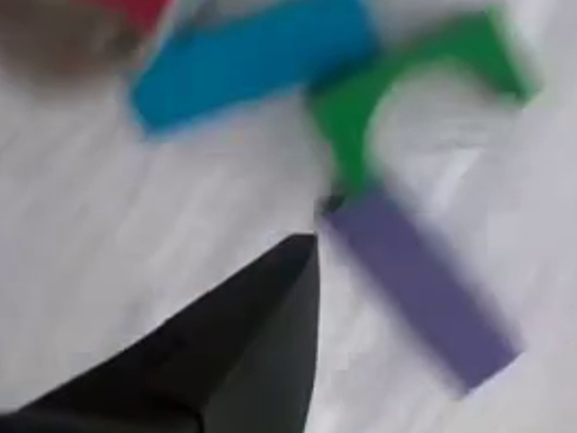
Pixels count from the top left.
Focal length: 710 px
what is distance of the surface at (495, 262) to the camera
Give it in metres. Around 0.231m.
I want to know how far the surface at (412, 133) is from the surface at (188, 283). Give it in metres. Around 0.086m.
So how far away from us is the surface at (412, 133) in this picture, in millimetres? Around 222mm.
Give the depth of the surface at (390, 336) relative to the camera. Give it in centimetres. Around 23.9cm.
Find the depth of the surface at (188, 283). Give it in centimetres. Around 23.8cm.
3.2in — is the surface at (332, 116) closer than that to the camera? No.
